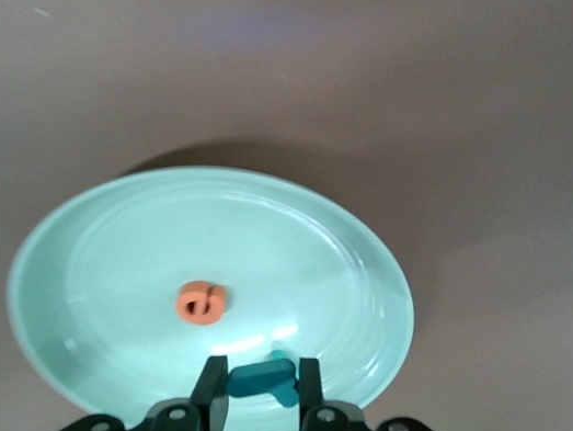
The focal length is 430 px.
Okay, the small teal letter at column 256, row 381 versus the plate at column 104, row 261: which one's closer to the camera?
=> The small teal letter, it seems.
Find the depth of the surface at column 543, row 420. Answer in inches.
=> Depth: 11.8 inches.
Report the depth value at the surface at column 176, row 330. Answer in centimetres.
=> Close to 24.1 centimetres.
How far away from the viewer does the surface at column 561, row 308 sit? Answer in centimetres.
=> The camera is 23.7 centimetres from the surface at column 561, row 308.
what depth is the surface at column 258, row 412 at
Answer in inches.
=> The camera is 10.6 inches from the surface at column 258, row 412.
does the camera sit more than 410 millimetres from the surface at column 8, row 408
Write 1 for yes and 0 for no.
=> 0
